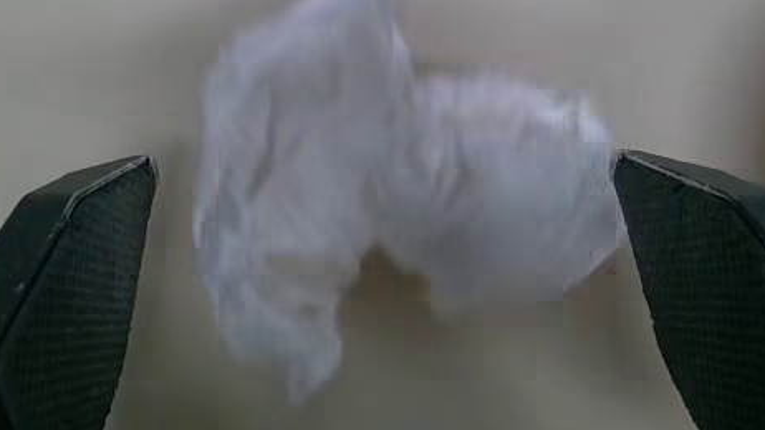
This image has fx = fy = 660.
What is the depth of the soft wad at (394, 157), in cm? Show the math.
True size ≈ 5.8 cm
Opposite edges: (195, 240), (558, 91)
Apparent size = √((558 − 195)² + (240 − 91)²) = 392 px
Distance from the camera = focal length × true size ÷ apparent size = 660 × 5.8 ÷ 392 = 9.8 cm
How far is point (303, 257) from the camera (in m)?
0.090
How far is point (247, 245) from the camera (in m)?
0.090
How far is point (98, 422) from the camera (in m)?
0.077
